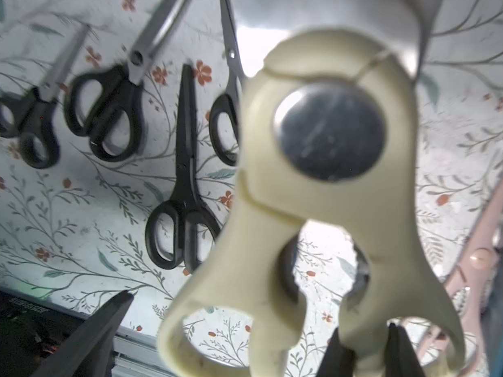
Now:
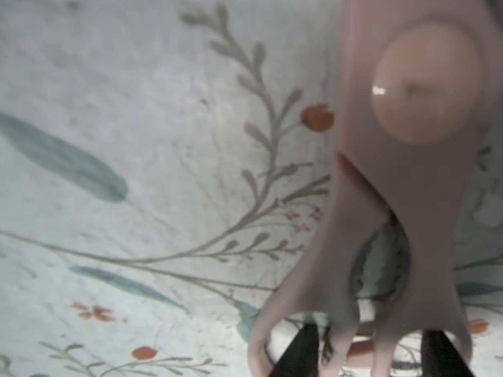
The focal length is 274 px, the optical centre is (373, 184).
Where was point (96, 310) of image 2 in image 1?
[329, 316]
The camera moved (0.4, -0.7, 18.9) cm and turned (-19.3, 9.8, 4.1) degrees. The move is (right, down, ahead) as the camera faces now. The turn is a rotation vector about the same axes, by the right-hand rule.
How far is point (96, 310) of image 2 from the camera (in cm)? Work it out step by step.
Same point in image 1: (329, 316)
Lens distortion: small, but non-square pixels can throw off triangulation
Depth by eye ≈ 8.5 cm
